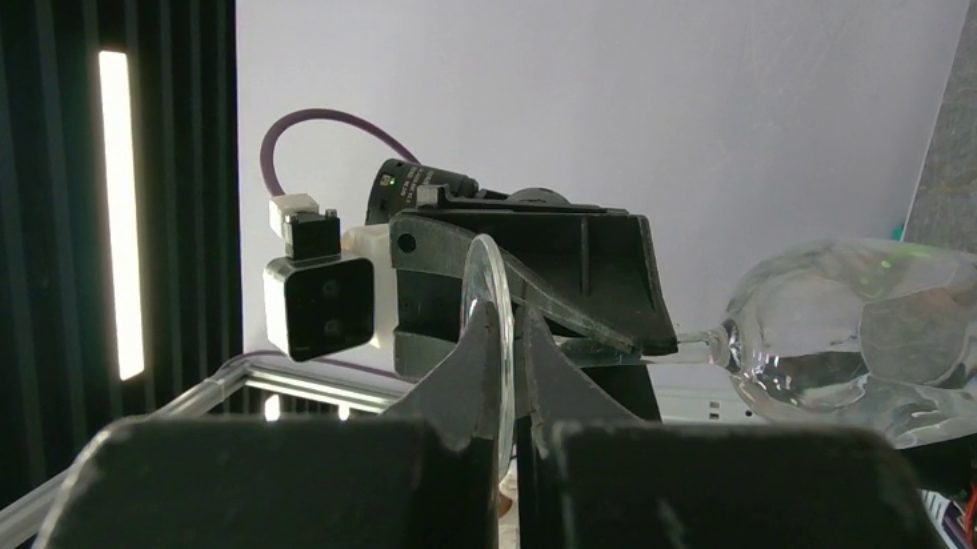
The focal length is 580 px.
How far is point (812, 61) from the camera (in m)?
0.718
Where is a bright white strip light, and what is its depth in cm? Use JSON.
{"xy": [112, 59], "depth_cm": 187.7}
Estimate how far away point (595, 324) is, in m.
0.167
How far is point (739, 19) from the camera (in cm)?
72.2
